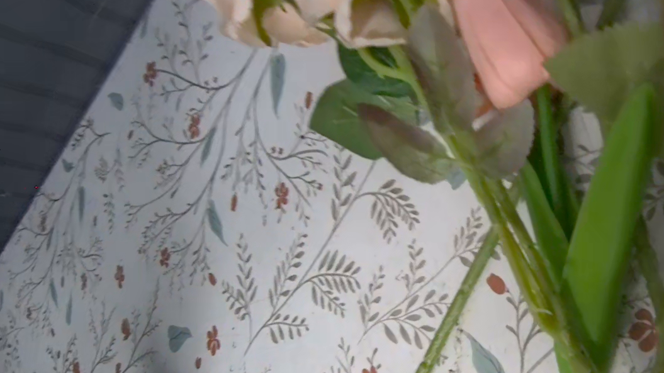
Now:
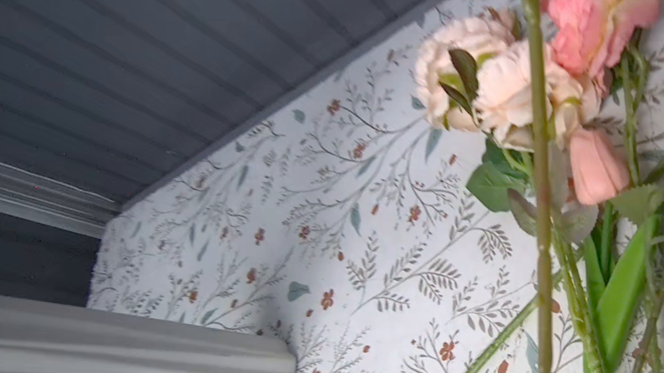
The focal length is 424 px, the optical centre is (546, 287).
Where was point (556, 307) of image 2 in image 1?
[499, 286]
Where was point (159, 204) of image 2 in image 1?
[12, 263]
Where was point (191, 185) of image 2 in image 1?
[34, 231]
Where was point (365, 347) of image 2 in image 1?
out of view
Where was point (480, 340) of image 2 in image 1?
[408, 357]
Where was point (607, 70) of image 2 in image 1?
out of view
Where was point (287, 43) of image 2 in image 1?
[64, 0]
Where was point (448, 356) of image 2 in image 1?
out of view
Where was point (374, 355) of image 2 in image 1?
out of view
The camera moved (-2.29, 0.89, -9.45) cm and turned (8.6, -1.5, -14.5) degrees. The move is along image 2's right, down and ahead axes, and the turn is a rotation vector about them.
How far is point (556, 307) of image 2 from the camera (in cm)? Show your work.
Match in image 1: (499, 286)
Lens distortion: small
Without the rotation = (499, 286) rotated by (-8.6, 1.5, 14.5) degrees = (503, 339)
Parallax in x = 503 - 556 = -53 px
Pixels from centre = 503 - 546 = -43 px
Depth = (focal length · move right - pixels from centre · move ahead) / parallax = (424 · (-2.29) - (-43) · (-9.45)) / (-53) = (-970.96 - 406.35) / (-53) = -1377.31 / (-53) = 26.0 cm
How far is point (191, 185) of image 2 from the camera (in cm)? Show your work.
Match in image 1: (34, 231)
Lens distortion: small
Without the rotation = (34, 231) rotated by (-8.6, 1.5, 14.5) degrees = (95, 178)
Parallax in x = 95 - 191 = -96 px
Pixels from centre = 95 - 546 = -451 px
Depth = (focal length · move right - pixels from centre · move ahead) / parallax = (424 · (-2.29) - (-451) · (-9.45)) / (-96) = (-970.96 - 4261.95) / (-96) = -5232.91 / (-96) = 54.5 cm
